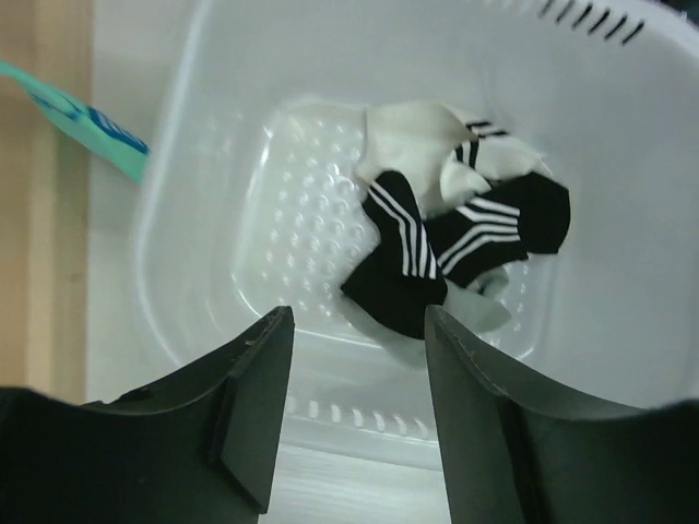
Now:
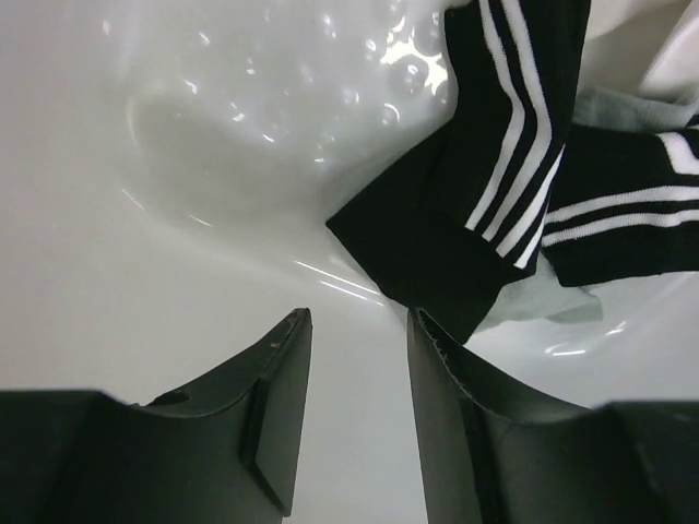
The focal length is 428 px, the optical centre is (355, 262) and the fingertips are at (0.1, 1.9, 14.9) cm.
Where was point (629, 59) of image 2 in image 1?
[436, 198]
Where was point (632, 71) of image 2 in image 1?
[439, 200]
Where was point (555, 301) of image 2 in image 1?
[472, 306]
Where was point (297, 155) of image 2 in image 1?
[321, 276]
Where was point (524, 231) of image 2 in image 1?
[425, 263]
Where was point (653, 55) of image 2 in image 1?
[440, 190]
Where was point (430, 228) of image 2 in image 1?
[388, 279]
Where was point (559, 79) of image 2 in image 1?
[409, 205]
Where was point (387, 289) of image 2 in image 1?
[384, 320]
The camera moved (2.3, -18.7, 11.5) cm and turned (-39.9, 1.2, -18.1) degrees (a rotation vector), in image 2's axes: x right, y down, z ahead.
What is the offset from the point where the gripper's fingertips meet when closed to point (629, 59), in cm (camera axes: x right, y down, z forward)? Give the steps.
Match in image 1: (436, 198)
Lens distortion: small
Corrected for the turn = (436, 198) rotated by (39.9, -1.2, 18.1) degrees = (545, -160)
Parallax in y = -160 - 59 = -219 px
Pixels from centre = -160 - 262 = -422 px
Depth = (focal length * move down - pixels from centre * move ahead) / parallax = (428 * (-18.7) - (-422) * 11.5) / (-219) = (-8003.6 - (-4853)) / (-219) = -3150.6 / (-219) = 14.4 cm
Right of the camera ~ 9.4 cm
Down from the camera ~ -6.9 cm
From the fingertips = (right, down, depth) - fingertips = (9.4, -6.9, 14.4) - (0.1, 1.9, 14.9) = (9.3, -8.8, -0.5) cm
Would closing now pinch that exact spot? no
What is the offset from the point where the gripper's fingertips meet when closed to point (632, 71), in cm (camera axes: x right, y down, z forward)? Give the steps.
Match in image 1: (439, 200)
Lens distortion: small
Corrected for the turn = (439, 200) rotated by (39.9, -1.2, 18.1) degrees = (547, -154)
Parallax in y = -154 - 71 = -225 px
Pixels from centre = -154 - 262 = -416 px
Depth = (focal length * move down - pixels from centre * move ahead) / parallax = (428 * (-18.7) - (-416) * 11.5) / (-225) = (-8003.6 - (-4784)) / (-225) = -3219.6 / (-225) = 14.3 cm
Right of the camera ~ 9.4 cm
Down from the camera ~ -6.5 cm
From the fingertips = (right, down, depth) - fingertips = (9.4, -6.5, 14.3) - (0.1, 1.9, 14.9) = (9.3, -8.4, -0.6) cm
Would closing now pinch that exact spot? no
